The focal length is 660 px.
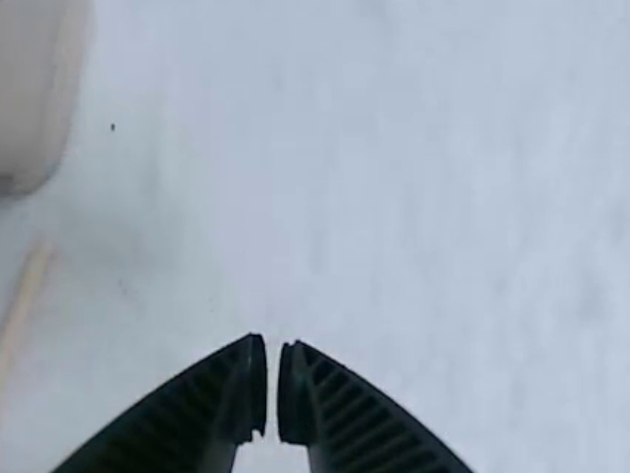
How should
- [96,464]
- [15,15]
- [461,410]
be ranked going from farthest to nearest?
[461,410] → [15,15] → [96,464]

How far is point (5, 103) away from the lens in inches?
6.51

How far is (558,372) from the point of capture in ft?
0.62

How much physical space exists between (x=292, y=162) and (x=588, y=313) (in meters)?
0.10

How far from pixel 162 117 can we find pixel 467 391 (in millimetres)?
118

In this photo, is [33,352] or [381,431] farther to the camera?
[33,352]

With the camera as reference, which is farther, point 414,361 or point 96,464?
point 414,361

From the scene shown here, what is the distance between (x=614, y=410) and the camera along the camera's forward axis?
0.19 metres

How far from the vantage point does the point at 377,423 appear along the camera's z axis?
10.8cm

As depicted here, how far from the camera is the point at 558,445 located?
7.39 inches

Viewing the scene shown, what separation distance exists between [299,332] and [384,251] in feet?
0.11

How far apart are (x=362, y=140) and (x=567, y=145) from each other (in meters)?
0.06

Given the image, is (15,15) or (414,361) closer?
(15,15)

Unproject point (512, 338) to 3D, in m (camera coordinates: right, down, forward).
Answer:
(0.057, 0.029, 0.189)

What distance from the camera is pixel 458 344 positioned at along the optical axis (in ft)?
0.62

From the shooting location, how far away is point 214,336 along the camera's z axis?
19.3 centimetres

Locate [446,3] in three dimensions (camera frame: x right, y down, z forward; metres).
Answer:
(0.037, -0.065, 0.193)

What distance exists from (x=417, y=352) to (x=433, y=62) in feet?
0.27

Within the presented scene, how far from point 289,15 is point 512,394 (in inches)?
4.95

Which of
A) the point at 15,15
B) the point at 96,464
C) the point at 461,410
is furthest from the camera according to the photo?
the point at 461,410

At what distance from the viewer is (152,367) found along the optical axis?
193 mm

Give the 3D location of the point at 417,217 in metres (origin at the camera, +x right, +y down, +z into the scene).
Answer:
(0.029, -0.005, 0.191)

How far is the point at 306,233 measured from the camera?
192 millimetres
